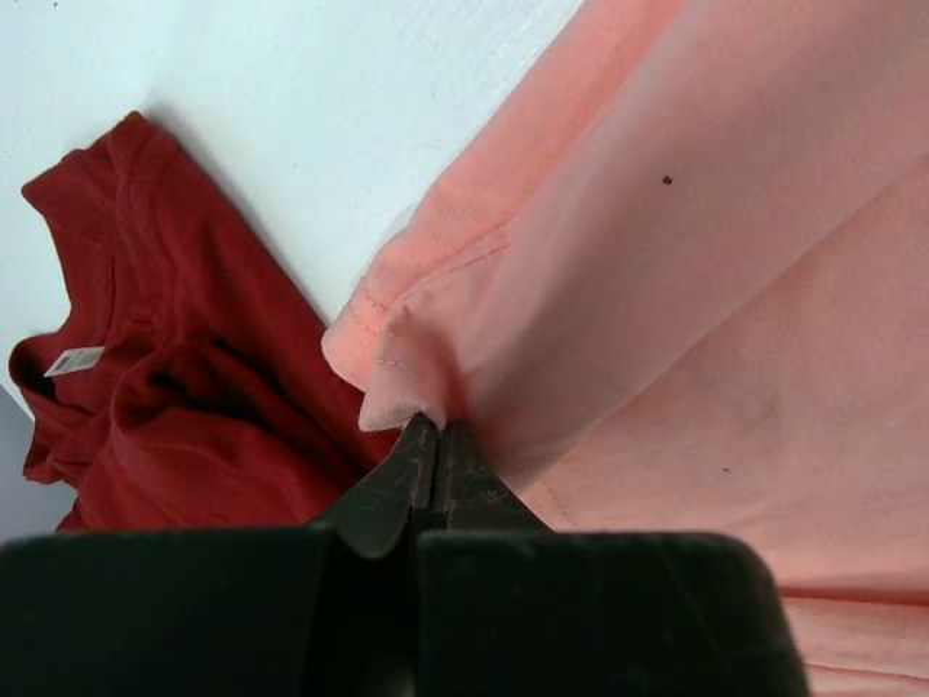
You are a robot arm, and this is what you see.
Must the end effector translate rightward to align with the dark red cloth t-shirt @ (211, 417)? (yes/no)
No

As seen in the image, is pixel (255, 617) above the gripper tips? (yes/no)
No

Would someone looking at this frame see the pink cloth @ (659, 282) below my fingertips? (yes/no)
No

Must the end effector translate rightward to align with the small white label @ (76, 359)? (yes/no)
No

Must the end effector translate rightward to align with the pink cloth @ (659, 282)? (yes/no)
Yes

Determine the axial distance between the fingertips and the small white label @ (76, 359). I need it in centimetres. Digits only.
7.8

